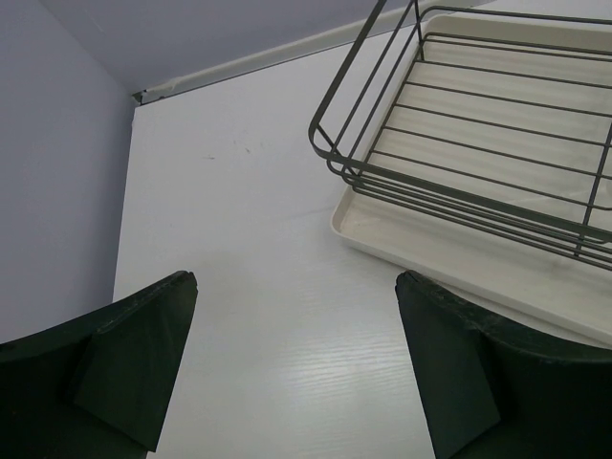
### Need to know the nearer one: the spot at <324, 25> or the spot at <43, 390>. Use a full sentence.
Of the spot at <324, 25> and the spot at <43, 390>, nearest the camera position is the spot at <43, 390>.

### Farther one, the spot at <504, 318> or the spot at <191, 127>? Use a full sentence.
Of the spot at <504, 318> and the spot at <191, 127>, the one sitting further away is the spot at <191, 127>.

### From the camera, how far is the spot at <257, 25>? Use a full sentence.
The distance from the camera to the spot at <257, 25> is 0.517 metres.

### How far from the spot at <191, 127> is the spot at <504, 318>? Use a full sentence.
The actual distance between the spot at <504, 318> and the spot at <191, 127> is close to 0.505 metres.

